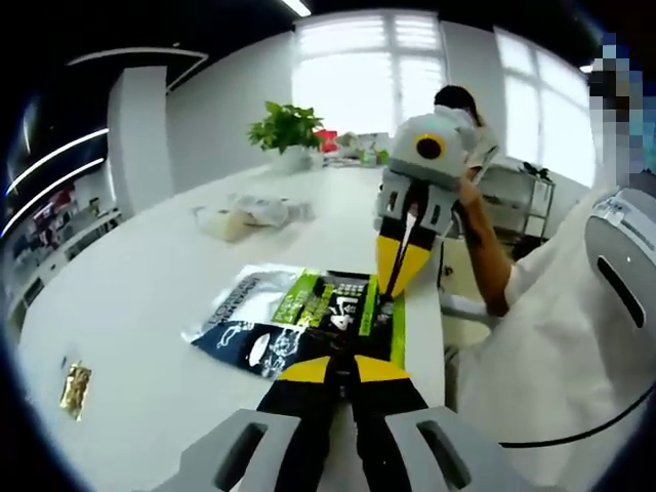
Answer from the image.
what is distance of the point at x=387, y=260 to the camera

The camera is 18.3 centimeters from the point at x=387, y=260.

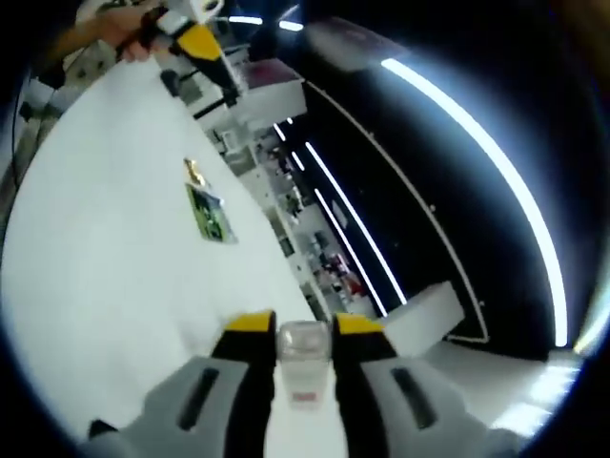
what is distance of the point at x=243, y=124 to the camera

The camera is 297.5 centimeters from the point at x=243, y=124.

